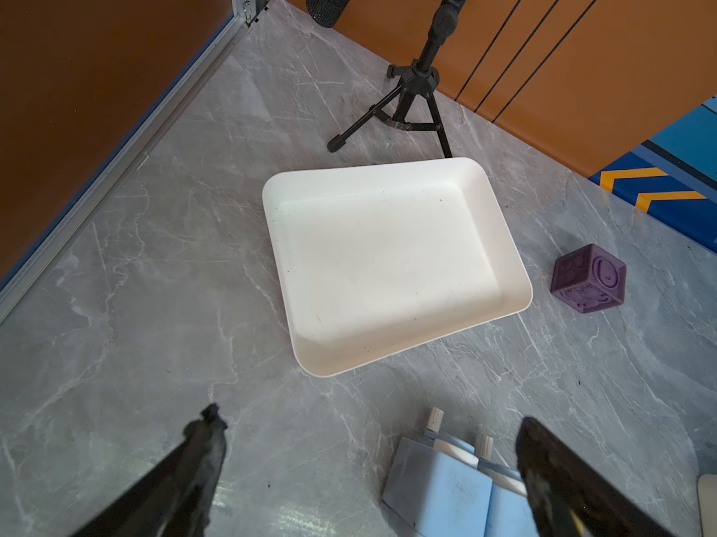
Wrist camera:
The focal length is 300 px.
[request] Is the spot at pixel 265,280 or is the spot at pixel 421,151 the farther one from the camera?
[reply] The farther one is the spot at pixel 421,151.
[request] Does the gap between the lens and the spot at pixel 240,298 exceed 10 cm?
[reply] yes
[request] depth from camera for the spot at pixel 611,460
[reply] 33.8 cm from the camera.
